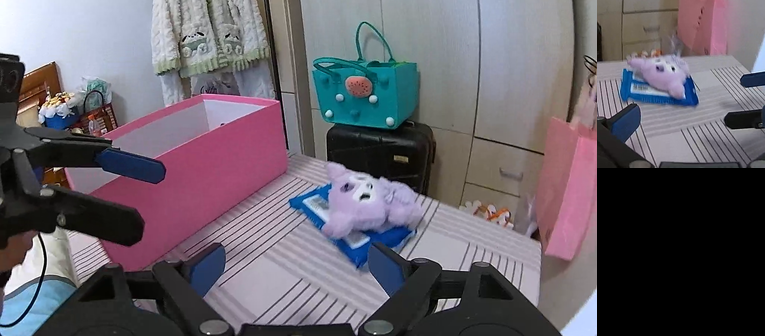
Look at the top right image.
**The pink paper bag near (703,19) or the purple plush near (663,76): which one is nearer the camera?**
Of the pink paper bag near (703,19) and the purple plush near (663,76), nearest the camera position is the purple plush.

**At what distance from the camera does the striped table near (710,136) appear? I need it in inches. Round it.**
Seen from the camera, the striped table near (710,136) lies at a depth of 12 inches.

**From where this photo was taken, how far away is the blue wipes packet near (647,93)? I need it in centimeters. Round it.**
The blue wipes packet near (647,93) has a depth from the camera of 32 centimeters.

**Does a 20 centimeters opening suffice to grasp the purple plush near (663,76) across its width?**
Yep.

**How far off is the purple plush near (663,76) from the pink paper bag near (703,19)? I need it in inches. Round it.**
The distance separating the pink paper bag near (703,19) and the purple plush near (663,76) is roughly 22 inches.

